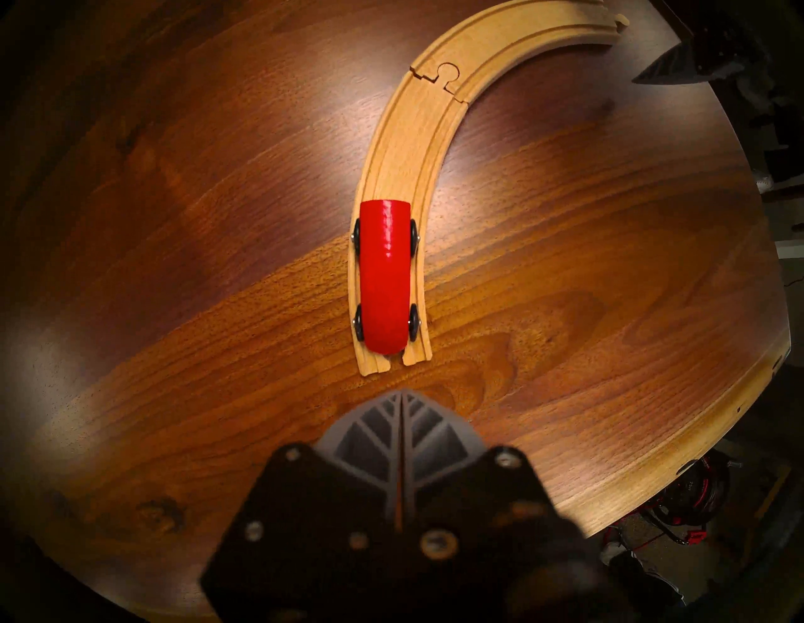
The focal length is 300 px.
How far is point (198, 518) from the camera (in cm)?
17.6
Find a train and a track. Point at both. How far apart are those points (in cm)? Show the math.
Train: pixel (385, 278), depth ~ 13.9 cm
Track: pixel (404, 147), depth ~ 15.7 cm
Offset in the image plane ~ 7.3 cm
Depth offset = 15.7 - 13.9 = 1.8 cm
Distance = sqrt(offset in the image plane**2 + depth offset**2) = sqrt(7.3**2 + 1.8**2) = 7.5 cm
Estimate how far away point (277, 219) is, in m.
0.17
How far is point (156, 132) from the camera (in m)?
0.16
